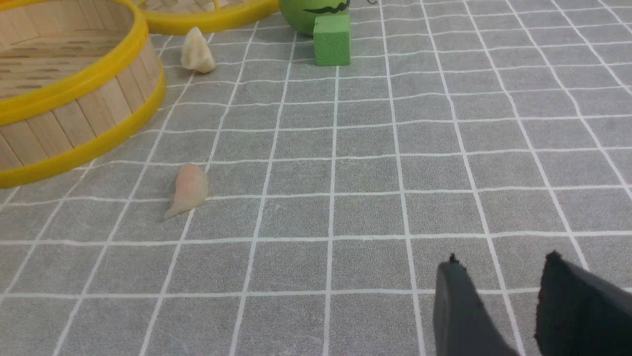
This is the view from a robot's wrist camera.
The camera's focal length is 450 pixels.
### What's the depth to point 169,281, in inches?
About 10.5 in

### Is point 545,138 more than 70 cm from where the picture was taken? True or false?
False

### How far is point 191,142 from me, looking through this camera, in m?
About 0.368 m

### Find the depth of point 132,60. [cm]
About 37.3 cm

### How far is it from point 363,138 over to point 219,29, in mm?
About 271 mm

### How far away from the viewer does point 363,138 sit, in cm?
About 35.5 cm

